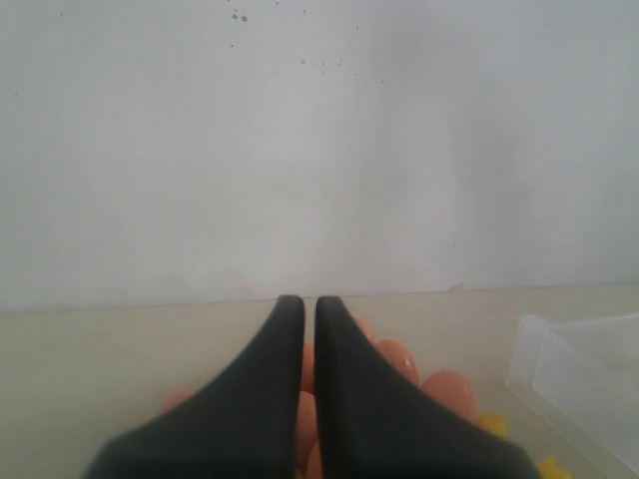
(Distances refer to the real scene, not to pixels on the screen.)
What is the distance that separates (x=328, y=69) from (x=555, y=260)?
408mm

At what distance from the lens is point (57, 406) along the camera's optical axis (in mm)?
414

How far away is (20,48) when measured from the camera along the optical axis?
463mm

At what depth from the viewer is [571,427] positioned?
0.40m

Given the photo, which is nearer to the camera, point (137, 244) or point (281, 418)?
point (281, 418)

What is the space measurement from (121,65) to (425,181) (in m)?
0.36

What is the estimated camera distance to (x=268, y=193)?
55.9 cm

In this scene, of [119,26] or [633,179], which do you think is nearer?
[119,26]

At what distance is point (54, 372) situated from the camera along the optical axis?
458mm

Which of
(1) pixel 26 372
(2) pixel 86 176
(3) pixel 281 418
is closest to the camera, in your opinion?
(3) pixel 281 418

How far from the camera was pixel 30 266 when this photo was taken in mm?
537

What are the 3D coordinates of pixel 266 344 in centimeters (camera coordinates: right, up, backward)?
(-0.9, -2.3, -8.8)

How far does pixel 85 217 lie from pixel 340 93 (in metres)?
0.30

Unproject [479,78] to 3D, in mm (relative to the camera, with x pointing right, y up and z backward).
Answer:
(184, 157, -560)

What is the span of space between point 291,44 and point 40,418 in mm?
408

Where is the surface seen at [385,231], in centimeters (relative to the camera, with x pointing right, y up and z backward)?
(8.5, -1.7, -60.7)

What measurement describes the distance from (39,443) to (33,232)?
0.23 meters

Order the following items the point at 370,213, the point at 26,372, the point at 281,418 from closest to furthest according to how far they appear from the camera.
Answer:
the point at 281,418 < the point at 26,372 < the point at 370,213

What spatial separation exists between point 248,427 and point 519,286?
683mm

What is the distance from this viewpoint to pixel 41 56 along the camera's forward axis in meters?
0.47

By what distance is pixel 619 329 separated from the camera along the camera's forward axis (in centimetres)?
49.1

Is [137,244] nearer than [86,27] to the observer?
No

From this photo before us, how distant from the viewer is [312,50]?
1.689 ft
